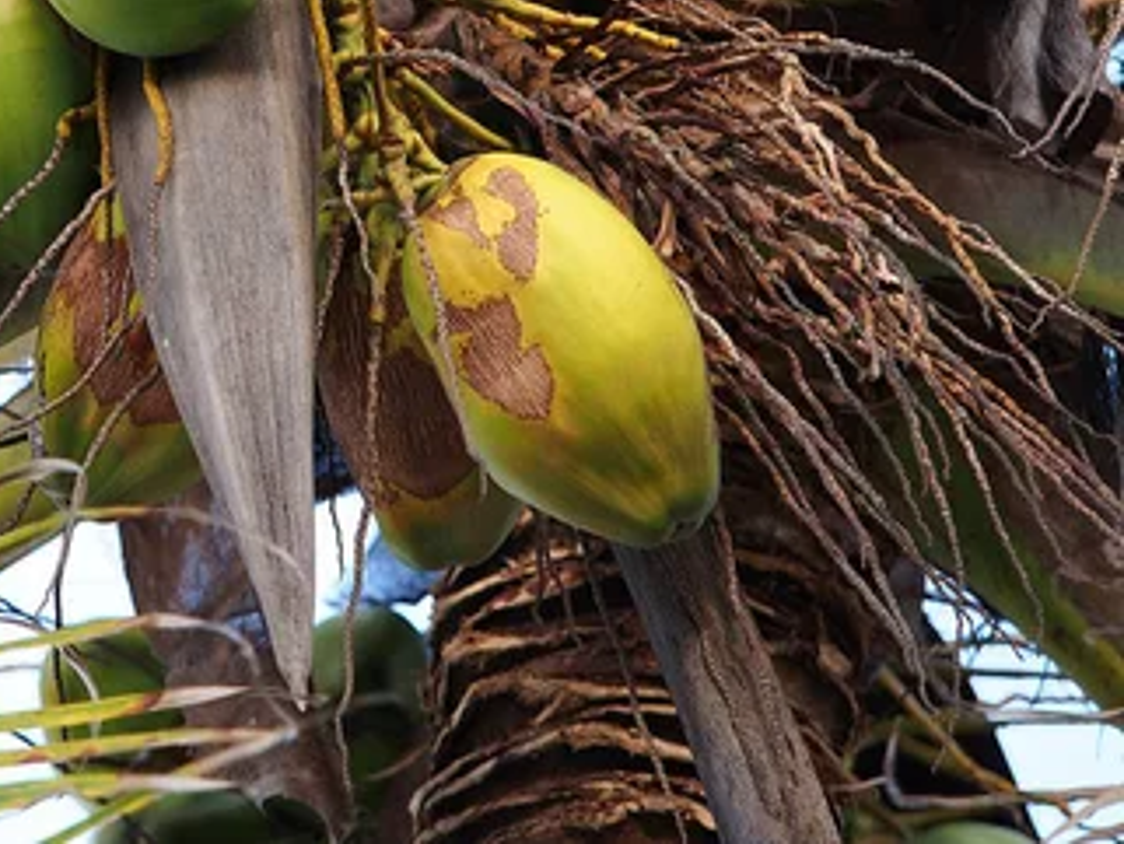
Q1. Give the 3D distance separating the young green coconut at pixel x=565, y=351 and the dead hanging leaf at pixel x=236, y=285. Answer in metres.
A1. Measured point to point, the young green coconut at pixel x=565, y=351 and the dead hanging leaf at pixel x=236, y=285 are 0.18m apart.

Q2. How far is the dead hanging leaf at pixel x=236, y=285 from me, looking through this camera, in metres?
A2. The dead hanging leaf at pixel x=236, y=285 is at a depth of 2.25m.

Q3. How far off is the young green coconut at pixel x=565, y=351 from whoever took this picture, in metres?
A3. The camera is separated from the young green coconut at pixel x=565, y=351 by 2.29m.

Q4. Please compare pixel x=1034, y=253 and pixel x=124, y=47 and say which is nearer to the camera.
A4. Between pixel x=124, y=47 and pixel x=1034, y=253, the nearer to the camera turns out to be pixel x=124, y=47.

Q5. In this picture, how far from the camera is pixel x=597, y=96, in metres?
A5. Pixel x=597, y=96 appears at a camera distance of 2.53m.

